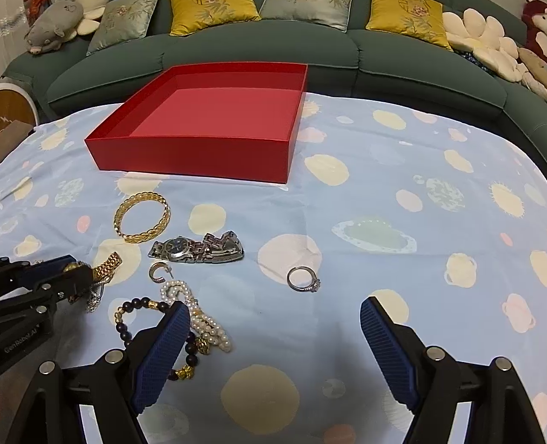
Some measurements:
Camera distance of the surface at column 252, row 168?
Approximately 24.0 cm

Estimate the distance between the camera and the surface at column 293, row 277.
Approximately 18.8 cm

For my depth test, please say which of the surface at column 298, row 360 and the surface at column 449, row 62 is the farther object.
The surface at column 449, row 62

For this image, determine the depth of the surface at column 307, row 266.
Approximately 19.3 cm

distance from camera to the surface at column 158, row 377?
Approximately 7.0 cm

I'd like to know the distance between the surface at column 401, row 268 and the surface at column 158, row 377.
Approximately 18.5 cm

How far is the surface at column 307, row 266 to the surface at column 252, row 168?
Approximately 10.5 cm

